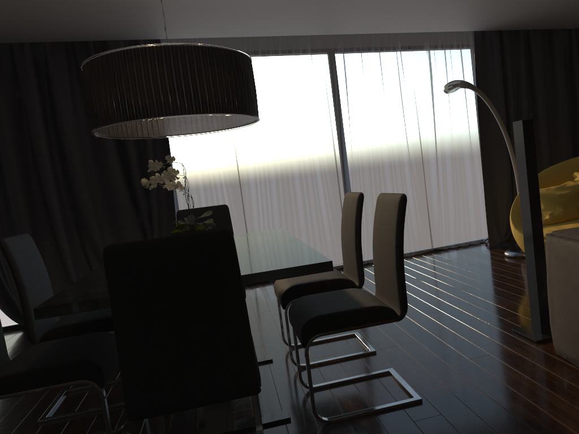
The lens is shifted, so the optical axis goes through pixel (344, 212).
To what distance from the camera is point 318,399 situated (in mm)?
2452

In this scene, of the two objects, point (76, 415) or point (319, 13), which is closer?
point (76, 415)

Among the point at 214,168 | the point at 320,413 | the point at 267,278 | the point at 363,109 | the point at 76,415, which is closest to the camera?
the point at 267,278

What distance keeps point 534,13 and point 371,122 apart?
2049 mm

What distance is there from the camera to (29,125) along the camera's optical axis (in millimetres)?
4388

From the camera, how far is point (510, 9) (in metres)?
4.91

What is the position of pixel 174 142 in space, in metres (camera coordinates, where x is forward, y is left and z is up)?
(5.04, 1.72, 0.71)

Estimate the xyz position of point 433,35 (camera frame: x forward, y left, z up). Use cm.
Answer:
(600, -108, 212)

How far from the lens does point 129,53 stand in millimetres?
2088

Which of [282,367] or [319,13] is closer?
[282,367]

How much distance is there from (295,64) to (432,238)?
8.53ft

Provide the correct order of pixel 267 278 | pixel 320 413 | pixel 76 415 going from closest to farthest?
pixel 267 278 < pixel 320 413 < pixel 76 415

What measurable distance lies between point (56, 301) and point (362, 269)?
1.63 m

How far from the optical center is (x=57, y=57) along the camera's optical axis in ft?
14.7

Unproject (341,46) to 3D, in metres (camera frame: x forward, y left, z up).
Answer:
(5.59, 0.03, 1.86)

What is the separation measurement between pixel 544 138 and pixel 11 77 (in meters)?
5.67

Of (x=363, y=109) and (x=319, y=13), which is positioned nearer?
(x=319, y=13)

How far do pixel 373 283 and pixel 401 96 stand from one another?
2.31 m

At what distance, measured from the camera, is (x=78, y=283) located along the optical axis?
6.88ft

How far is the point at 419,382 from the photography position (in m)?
2.51

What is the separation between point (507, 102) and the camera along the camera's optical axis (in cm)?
595

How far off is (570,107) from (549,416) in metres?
5.24

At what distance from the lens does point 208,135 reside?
5.17 m
